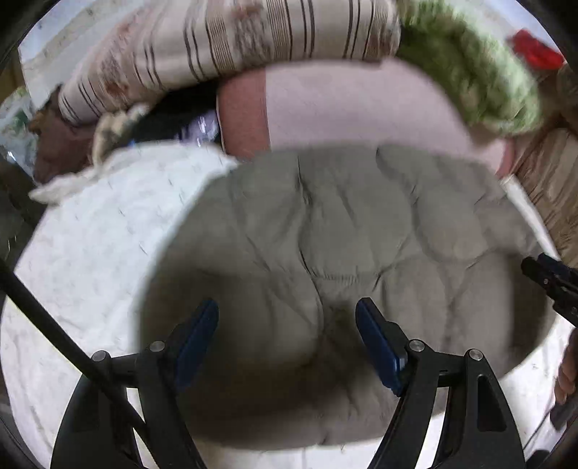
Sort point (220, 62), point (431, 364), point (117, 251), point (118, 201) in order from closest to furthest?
point (431, 364), point (117, 251), point (220, 62), point (118, 201)

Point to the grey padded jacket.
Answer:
[343,235]

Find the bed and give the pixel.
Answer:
[90,235]

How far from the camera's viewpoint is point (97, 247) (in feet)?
0.774

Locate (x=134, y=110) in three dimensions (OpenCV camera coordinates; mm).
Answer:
(-326, -277, 324)

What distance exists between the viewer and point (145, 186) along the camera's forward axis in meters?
0.314

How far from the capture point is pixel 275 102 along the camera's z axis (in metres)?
0.312

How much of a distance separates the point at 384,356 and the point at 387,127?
0.370 meters

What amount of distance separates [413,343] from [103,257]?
0.339 meters

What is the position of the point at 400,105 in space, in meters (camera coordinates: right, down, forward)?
(0.198, -0.241, 0.303)

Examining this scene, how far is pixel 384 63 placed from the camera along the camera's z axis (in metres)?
0.294

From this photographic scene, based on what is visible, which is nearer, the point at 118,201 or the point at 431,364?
the point at 431,364

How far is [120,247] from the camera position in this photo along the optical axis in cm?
23.5

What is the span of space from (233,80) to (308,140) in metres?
0.176

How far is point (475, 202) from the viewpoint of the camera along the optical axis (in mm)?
179

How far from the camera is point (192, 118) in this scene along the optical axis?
0.382 metres

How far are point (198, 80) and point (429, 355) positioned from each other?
46.6 cm

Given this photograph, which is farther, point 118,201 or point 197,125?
point 197,125

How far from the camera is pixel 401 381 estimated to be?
63 millimetres
